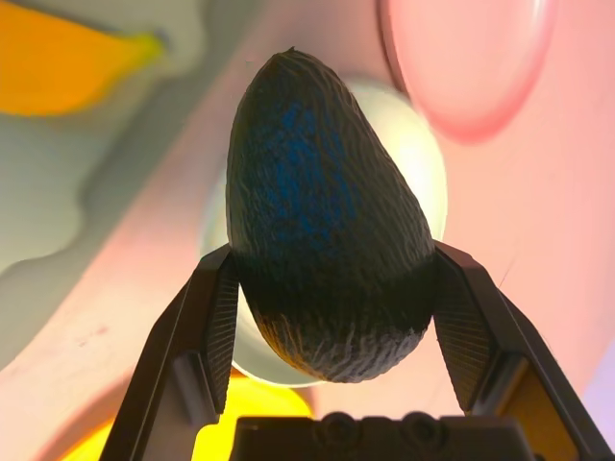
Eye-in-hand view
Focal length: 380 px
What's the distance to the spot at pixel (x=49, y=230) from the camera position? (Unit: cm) 17.1 cm
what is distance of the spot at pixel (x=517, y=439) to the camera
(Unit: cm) 6.4 cm
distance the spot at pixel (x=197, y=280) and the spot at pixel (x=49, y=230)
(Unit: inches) 4.2 in
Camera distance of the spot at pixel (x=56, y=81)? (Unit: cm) 15.6 cm
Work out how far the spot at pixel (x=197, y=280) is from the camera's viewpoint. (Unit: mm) 108 mm
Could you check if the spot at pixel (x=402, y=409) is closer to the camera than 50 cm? yes
